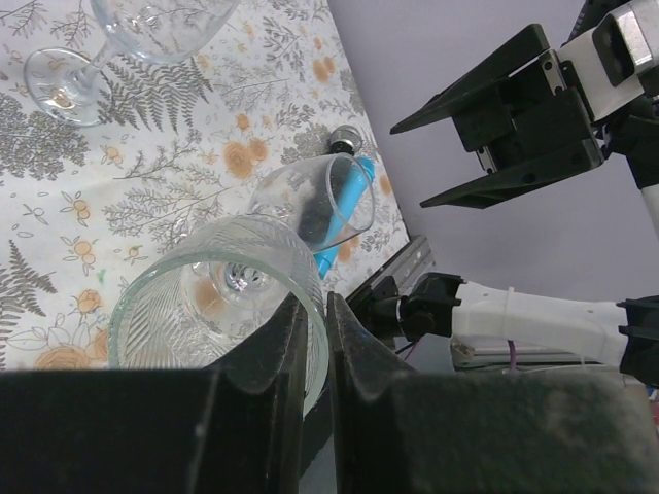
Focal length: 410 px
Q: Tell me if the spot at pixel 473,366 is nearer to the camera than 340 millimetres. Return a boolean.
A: false
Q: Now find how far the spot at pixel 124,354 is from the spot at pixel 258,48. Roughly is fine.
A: 522 millimetres
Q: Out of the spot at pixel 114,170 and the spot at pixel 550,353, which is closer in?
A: the spot at pixel 114,170
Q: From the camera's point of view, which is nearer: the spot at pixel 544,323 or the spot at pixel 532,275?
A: the spot at pixel 544,323
